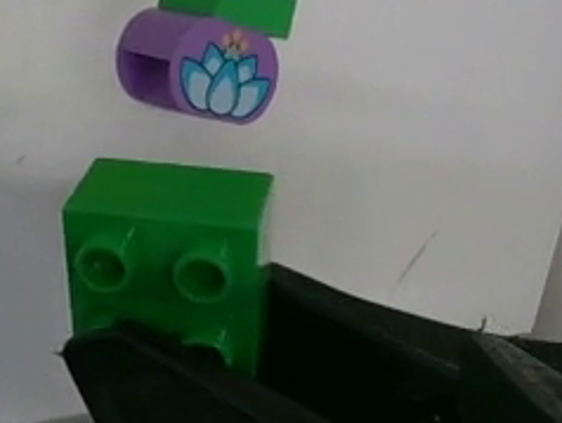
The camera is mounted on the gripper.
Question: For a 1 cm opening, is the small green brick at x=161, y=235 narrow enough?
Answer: no

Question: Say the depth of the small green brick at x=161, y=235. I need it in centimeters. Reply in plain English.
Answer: Looks like 14.4 cm.

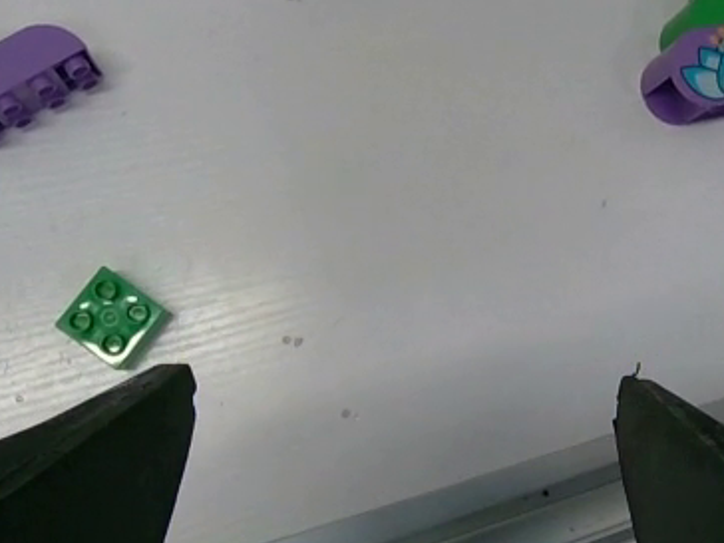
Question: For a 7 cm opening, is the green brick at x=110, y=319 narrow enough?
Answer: yes

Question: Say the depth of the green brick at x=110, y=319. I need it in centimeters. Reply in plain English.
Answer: Looks like 32.0 cm.

